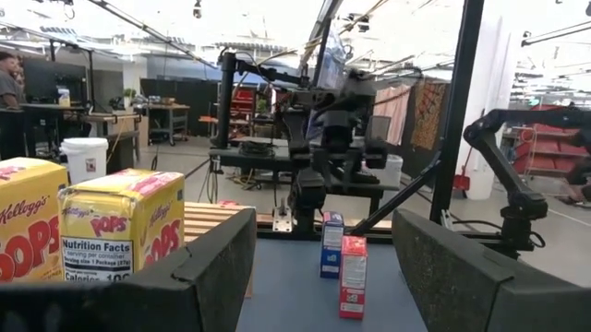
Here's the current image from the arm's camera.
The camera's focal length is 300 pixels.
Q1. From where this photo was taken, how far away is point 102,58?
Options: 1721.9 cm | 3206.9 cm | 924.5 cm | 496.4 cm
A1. 496.4 cm

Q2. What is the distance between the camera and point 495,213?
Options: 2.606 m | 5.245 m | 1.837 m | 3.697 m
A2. 3.697 m

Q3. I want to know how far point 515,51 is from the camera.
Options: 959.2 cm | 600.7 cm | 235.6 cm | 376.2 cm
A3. 376.2 cm

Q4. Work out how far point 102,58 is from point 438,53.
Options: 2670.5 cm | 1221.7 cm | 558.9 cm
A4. 558.9 cm

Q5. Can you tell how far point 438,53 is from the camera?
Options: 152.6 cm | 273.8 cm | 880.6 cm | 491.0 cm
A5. 491.0 cm

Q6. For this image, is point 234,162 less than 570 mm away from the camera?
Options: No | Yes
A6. No

